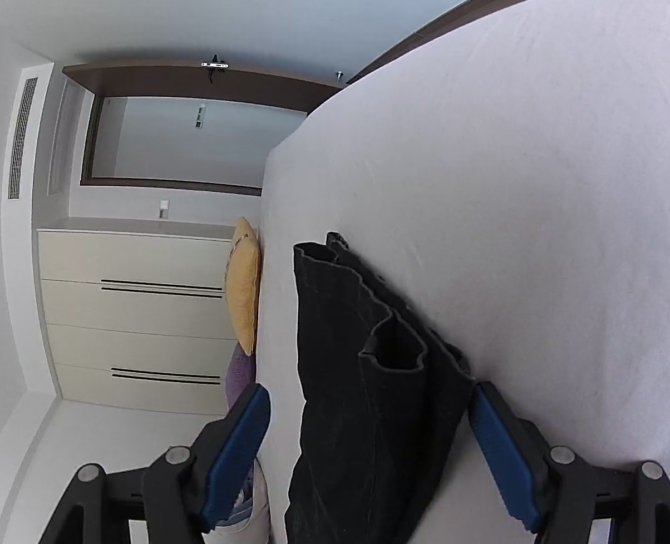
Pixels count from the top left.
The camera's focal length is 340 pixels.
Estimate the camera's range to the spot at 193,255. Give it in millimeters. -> Around 2535 millimeters.
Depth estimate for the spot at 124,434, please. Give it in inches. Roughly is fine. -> 87 inches.
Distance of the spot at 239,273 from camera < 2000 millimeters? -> yes
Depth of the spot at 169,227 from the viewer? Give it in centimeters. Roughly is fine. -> I'd say 258 centimeters.
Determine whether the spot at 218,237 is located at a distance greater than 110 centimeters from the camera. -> yes
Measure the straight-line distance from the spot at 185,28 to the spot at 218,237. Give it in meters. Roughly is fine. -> 1.60 meters or so.
